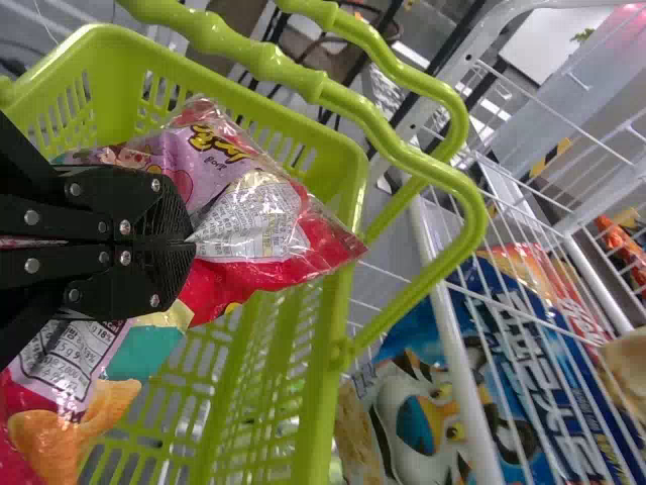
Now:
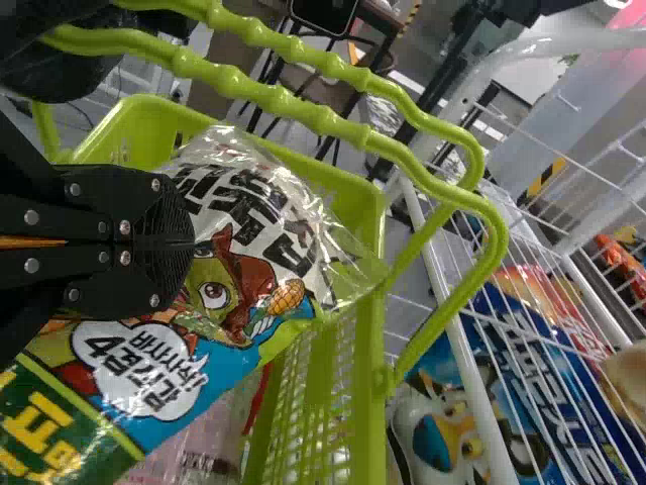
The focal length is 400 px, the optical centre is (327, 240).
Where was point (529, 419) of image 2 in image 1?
[518, 405]
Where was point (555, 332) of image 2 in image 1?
[552, 314]
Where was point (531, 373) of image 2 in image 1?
[523, 356]
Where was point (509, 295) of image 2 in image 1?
[505, 274]
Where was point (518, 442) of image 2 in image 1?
[505, 427]
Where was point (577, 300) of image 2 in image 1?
[577, 282]
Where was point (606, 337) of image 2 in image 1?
[606, 322]
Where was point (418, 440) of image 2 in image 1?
[401, 421]
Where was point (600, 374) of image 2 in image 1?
[597, 360]
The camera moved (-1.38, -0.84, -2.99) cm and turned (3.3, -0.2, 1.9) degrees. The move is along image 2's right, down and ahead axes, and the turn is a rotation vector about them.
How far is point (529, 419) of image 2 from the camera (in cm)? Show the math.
Same point in image 1: (518, 405)
Lens distortion: small
Corrected for the turn = (518, 405) rotated by (-3.3, 0.2, -1.9) degrees = (531, 426)
Shift in y = 426 - 419 = 7 px, too small to triangulate
Depth by eye: about 35.0 cm
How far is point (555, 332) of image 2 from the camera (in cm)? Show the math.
Same point in image 1: (552, 314)
Lens distortion: small
Corrected for the turn = (552, 314) rotated by (-3.3, 0.2, -1.9) degrees = (559, 331)
Shift in x = 559 - 555 = 4 px, too small to triangulate
Depth by eye: about 39.6 cm
